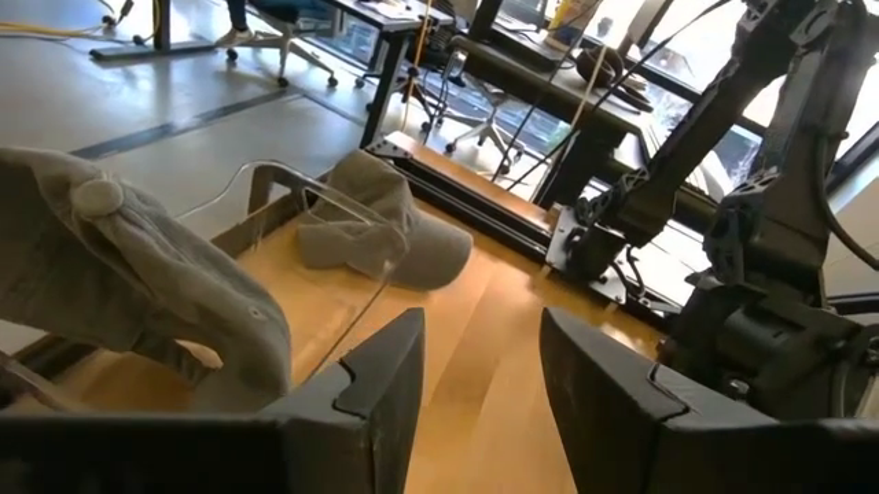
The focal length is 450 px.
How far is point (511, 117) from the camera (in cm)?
310.6
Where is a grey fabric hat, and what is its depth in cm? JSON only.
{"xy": [344, 240], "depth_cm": 46.0}
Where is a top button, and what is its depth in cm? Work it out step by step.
Position in the image: (99, 196)
Edges: (97, 179), (97, 217)
Span in pixels = 217 - 179 = 38 px
Real span ≈ 1.5 cm
Depth = focal length * real span / span in pixels = 450 * 1.5 / 38 = 17.8 cm
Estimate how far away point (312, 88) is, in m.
2.93
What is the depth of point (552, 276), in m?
0.65
